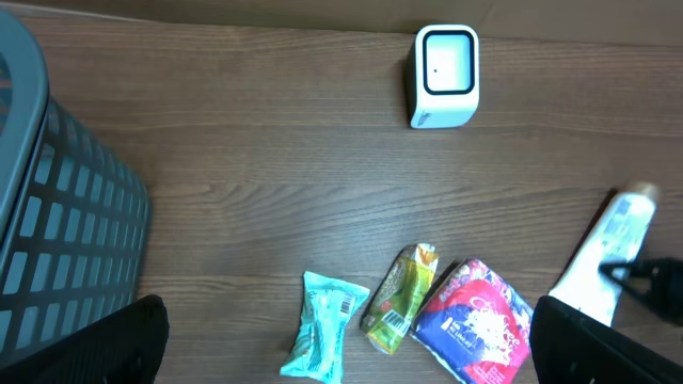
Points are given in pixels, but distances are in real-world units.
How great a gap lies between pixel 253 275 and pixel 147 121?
0.267 m

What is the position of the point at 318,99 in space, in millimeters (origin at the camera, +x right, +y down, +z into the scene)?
(-39, -141, 521)

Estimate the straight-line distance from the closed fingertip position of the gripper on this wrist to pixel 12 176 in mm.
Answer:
208

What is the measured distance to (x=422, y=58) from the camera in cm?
46.4

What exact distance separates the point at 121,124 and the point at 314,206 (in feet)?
0.974

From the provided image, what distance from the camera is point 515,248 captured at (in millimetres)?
498

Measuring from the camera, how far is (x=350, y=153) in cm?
50.7

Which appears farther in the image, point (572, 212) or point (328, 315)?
point (572, 212)

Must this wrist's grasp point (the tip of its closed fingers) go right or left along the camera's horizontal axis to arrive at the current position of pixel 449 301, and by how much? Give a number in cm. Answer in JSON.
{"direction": "right", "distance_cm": 12.9}

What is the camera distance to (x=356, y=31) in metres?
0.553

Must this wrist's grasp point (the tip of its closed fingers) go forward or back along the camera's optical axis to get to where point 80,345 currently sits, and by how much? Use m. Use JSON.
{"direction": "back", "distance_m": 0.031}

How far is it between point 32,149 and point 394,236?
1.281 ft

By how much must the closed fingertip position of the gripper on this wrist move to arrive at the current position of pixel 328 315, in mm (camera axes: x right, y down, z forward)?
(-19, 115, 327)

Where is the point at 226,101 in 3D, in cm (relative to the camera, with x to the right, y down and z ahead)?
(-17.3, -13.4, 50.7)

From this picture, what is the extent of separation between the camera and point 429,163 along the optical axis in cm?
51.4

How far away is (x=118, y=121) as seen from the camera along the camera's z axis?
0.486m

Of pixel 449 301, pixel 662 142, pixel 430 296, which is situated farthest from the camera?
pixel 662 142

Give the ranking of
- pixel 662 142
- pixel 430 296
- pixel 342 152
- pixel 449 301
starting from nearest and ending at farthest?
pixel 449 301, pixel 430 296, pixel 342 152, pixel 662 142

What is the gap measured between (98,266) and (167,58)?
33.3 centimetres

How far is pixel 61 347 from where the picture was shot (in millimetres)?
64

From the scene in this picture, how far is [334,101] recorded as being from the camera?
20.58 inches

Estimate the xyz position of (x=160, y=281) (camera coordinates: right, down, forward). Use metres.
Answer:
(-0.238, 0.113, 0.445)

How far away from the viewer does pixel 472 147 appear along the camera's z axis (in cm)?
52.7

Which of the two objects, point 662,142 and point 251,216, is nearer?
point 251,216

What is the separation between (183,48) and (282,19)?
156 mm

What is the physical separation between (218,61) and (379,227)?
34.6cm

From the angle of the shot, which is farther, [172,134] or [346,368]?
[172,134]
